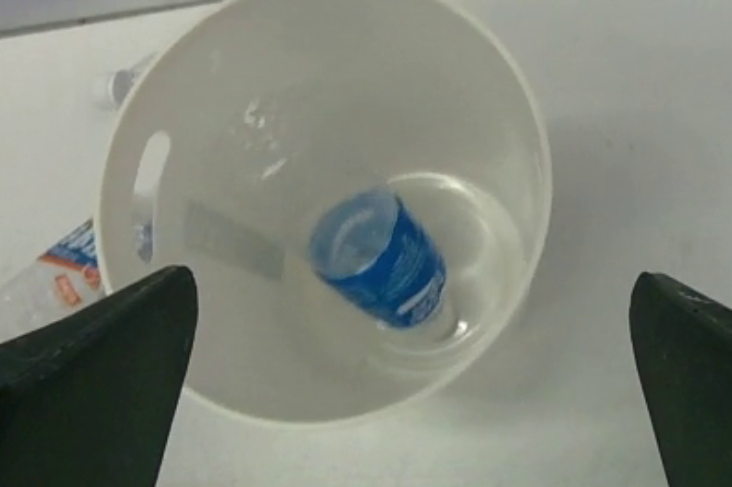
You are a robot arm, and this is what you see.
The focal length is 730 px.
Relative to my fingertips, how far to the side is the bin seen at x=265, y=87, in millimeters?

77 millimeters left

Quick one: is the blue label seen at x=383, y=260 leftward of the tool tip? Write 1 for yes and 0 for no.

1

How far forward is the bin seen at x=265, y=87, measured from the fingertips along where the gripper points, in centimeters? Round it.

~19 centimeters

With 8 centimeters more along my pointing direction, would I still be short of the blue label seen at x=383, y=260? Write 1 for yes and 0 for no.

1

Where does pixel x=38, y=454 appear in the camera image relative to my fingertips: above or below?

below

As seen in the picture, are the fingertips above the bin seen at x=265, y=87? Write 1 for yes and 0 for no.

0

